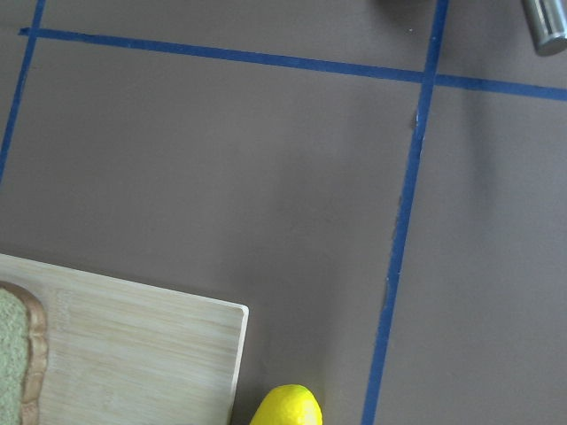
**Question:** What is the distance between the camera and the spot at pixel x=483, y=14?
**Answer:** 35.9 cm from the camera.

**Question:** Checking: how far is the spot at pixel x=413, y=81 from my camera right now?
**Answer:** Its depth is about 36.4 cm.

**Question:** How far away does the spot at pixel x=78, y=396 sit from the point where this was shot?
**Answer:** Estimated at 37.5 cm.

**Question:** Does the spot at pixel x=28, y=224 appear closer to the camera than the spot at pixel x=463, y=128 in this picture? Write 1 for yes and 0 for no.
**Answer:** 0

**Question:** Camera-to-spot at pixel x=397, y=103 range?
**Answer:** Maybe 36.5 cm.

